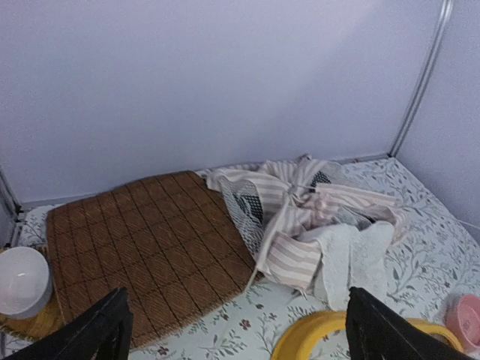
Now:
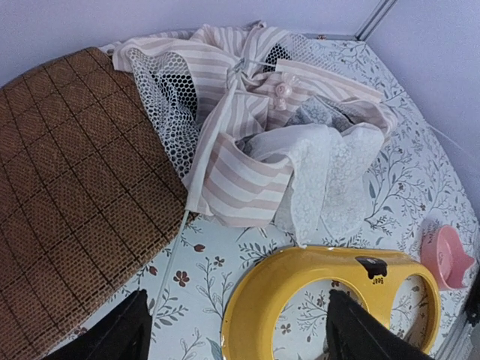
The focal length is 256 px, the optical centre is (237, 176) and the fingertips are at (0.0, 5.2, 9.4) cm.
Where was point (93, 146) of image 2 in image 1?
[196, 233]
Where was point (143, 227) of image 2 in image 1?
[226, 282]
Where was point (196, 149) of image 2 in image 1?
[262, 240]
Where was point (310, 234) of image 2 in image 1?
[340, 301]
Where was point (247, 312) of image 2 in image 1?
[289, 348]
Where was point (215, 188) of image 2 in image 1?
[274, 258]
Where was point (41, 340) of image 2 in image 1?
[141, 338]
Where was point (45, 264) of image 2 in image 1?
[156, 294]
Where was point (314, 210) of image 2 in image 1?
[341, 282]
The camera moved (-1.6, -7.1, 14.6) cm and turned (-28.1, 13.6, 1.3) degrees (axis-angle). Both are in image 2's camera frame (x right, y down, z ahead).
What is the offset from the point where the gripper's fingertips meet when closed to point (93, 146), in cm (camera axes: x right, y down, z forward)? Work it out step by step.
Match in image 1: (196, 233)
Lens distortion: too large to triangulate
Depth ≈ 23.3 cm
Right of the camera ≈ -14.8 cm
Down from the camera ≈ -3.1 cm
From the fingertips = (right, down, depth) - fingertips = (-14.8, -3.1, 23.3) - (0.0, 5.2, 9.4) = (-14.8, -8.3, 13.9) cm
Is that point where the fingertips would close? no
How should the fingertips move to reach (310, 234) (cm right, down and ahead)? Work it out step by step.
Match in image 1: (340, 301)
Lens distortion: too large to triangulate
Depth ≈ 29.4 cm
Right of the camera ≈ 8.8 cm
Down from the camera ≈ 6.9 cm
From the fingertips = (right, down, depth) - fingertips = (8.8, 6.9, 29.4) - (0.0, 5.2, 9.4) = (8.8, 1.7, 20.0) cm
Is that point where the fingertips would close? no
